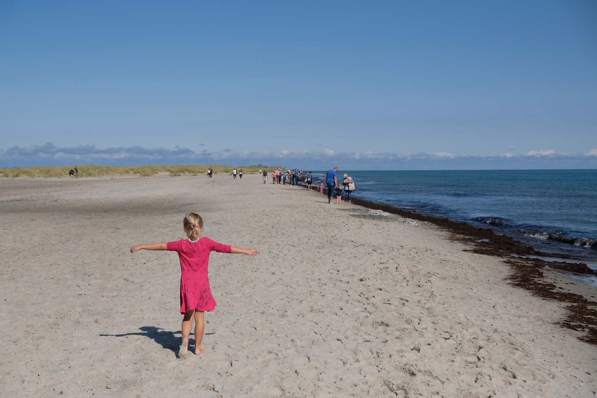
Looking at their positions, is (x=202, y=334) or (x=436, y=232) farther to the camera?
(x=436, y=232)

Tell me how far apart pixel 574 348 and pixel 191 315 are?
5.39 metres

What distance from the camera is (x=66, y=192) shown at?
33688 mm

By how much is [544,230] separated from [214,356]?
20075 millimetres

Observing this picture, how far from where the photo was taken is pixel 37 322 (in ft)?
21.4

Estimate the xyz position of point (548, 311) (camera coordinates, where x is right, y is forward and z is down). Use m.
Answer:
(4.61, 7.84, 2.08)

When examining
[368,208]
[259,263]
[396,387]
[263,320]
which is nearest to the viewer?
[396,387]

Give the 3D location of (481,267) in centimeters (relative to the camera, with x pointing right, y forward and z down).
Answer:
(493, 1146, 184)

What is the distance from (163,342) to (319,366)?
7.23 feet

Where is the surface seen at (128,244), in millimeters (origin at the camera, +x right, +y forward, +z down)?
(-5088, 12734, 1369)

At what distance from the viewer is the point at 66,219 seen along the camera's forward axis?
59.6 ft

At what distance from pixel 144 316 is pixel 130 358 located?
161 centimetres

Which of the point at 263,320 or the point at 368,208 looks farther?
the point at 368,208

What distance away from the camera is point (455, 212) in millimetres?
29172

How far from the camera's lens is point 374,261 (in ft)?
35.6

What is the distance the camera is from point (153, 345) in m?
5.68

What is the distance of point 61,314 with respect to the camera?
22.6 ft

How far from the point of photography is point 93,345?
18.8ft

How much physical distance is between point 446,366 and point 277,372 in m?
2.08

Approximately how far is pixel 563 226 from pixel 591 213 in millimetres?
8774

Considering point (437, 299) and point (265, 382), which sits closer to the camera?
point (265, 382)

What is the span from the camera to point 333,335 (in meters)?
6.10

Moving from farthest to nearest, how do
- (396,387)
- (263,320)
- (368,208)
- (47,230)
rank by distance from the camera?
(368,208) > (47,230) > (263,320) > (396,387)
